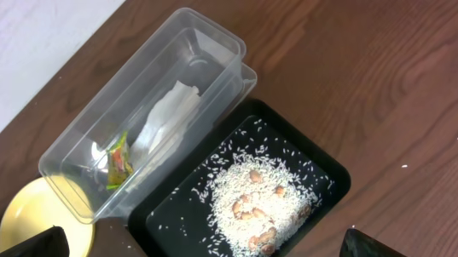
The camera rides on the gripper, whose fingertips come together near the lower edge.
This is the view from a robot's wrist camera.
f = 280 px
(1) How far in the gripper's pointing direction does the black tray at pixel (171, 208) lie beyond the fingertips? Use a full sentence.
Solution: Counting only the direction the gripper points, the black tray is ahead of the jaw tips by 28.2cm.
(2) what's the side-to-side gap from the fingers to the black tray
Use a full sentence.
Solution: To line the gripper up with the black tray, it needs to move 4.6cm to the left.
